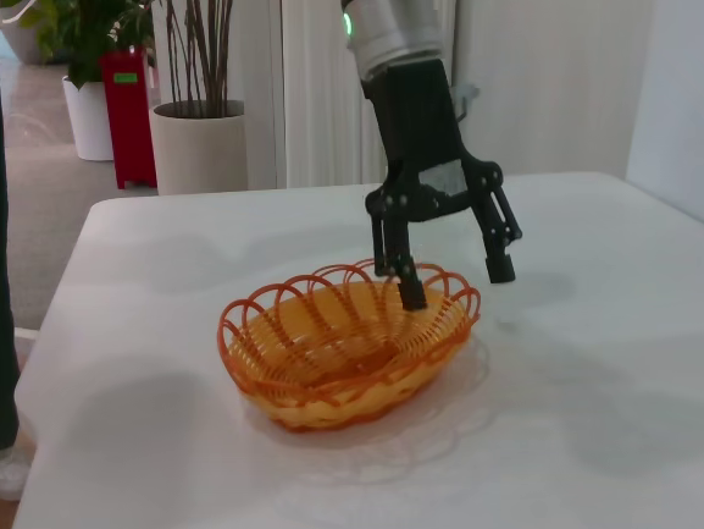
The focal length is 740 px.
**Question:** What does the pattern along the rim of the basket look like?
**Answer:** The rim is a row of open, overlapping loops.

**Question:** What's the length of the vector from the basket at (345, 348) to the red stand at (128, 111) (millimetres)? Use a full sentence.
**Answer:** From the basket at (345, 348) to the red stand at (128, 111) it is 2823 mm.

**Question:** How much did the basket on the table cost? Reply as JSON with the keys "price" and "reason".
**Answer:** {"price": null, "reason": "The photo doesn't show what the basket cost."}

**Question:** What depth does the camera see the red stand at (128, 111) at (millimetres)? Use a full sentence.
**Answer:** From the lens, the red stand at (128, 111) is about 3064 mm away.

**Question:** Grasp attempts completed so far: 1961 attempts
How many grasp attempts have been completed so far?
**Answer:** 1961 attempts

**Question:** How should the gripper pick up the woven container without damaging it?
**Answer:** Grip it gently by one side and lift slowly, so the thin weave isn't crushed or bent.

